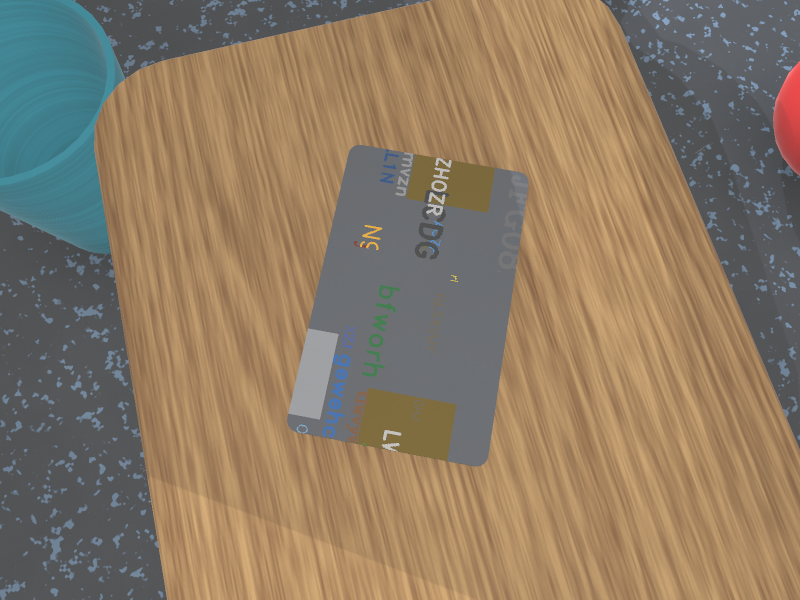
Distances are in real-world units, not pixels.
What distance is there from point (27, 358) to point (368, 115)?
9.09 inches

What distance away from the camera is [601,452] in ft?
0.584

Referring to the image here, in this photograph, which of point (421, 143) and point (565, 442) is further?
point (421, 143)

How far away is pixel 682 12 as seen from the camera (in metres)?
0.389

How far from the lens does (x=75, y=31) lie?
0.278m

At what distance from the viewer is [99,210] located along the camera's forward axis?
292 mm

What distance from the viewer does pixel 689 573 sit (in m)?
0.170

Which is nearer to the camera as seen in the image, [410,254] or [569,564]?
[569,564]

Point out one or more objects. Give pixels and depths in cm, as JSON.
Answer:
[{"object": "card", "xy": [412, 306], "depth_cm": 18.8}]

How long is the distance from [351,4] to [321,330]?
27.1cm

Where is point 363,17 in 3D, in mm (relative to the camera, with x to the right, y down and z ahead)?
(-12, -90, 215)

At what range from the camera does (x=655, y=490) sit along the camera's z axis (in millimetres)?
176

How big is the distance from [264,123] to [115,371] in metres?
0.182

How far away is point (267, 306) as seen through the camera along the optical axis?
0.189 metres

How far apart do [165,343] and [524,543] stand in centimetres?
10.9

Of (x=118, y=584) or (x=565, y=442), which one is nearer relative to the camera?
(x=565, y=442)

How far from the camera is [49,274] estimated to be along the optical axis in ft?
1.129

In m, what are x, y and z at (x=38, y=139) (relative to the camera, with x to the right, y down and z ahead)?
(-0.177, -0.078, 0.330)
